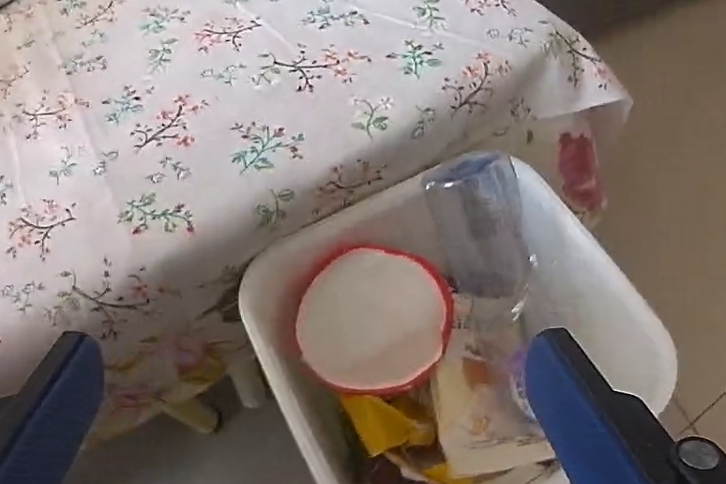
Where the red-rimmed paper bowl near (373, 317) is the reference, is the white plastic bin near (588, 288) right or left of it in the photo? right
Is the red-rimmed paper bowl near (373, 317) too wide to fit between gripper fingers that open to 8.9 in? no
